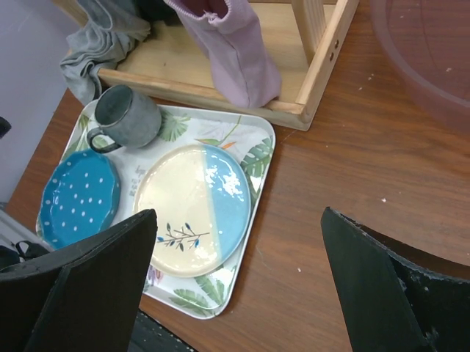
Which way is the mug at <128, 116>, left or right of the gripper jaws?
left
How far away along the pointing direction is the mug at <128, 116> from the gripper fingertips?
28.2 cm
